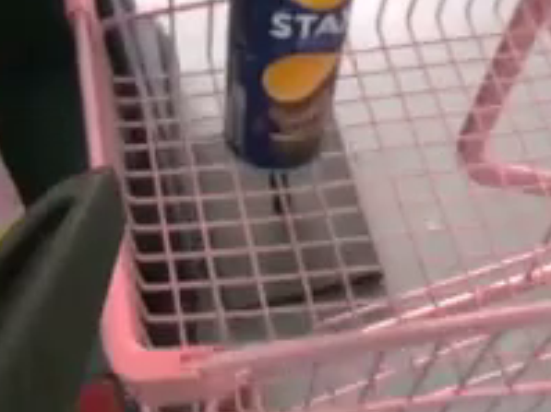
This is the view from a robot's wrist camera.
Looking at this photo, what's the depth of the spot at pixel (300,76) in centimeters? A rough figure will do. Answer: About 52 cm.
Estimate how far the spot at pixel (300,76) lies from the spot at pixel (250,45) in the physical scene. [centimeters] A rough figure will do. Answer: About 3 cm.
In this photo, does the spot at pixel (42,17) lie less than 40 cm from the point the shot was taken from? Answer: No.
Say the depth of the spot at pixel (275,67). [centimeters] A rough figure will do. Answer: About 52 cm.
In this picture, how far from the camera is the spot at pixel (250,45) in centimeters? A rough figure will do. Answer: About 51 cm.
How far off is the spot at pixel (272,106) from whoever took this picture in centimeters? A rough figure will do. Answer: About 54 cm.
